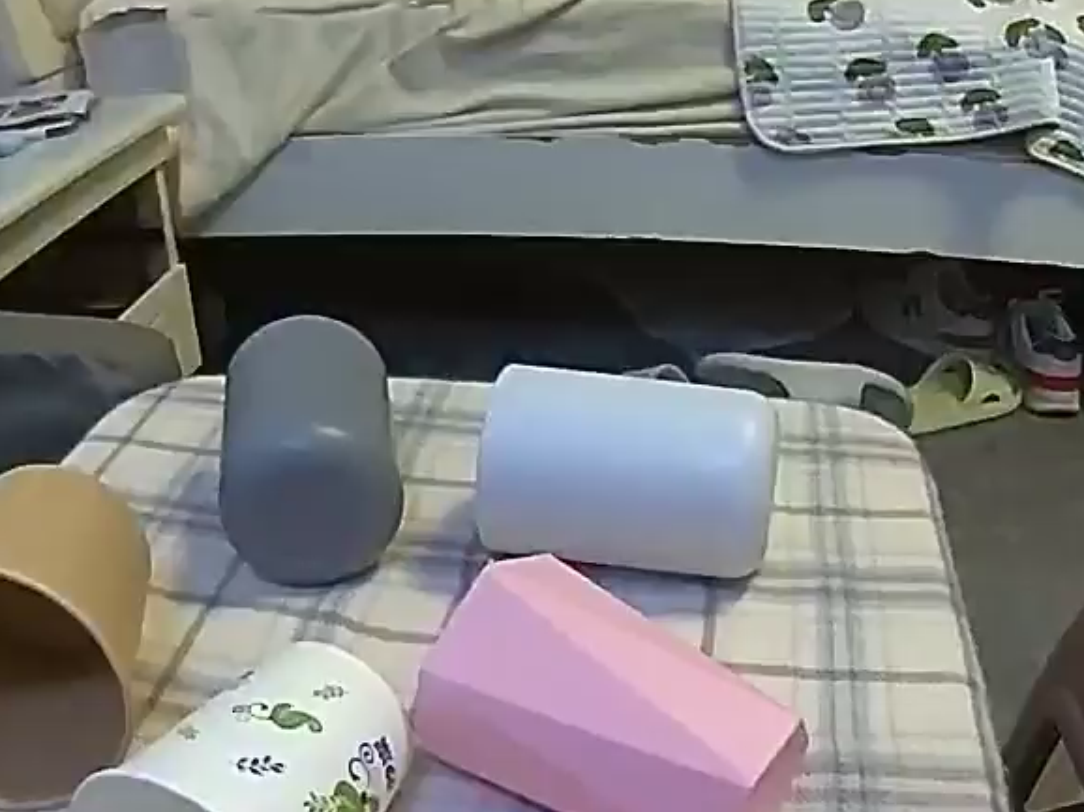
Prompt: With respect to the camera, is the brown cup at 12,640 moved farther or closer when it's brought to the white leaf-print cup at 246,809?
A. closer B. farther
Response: A

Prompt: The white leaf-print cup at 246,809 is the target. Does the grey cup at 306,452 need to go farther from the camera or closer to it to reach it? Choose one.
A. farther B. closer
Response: B

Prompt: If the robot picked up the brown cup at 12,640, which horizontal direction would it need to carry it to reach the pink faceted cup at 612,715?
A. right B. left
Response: A

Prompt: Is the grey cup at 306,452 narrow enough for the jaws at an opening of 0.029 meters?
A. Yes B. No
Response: B

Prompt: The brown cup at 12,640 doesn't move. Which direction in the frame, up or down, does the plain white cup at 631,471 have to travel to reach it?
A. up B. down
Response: B

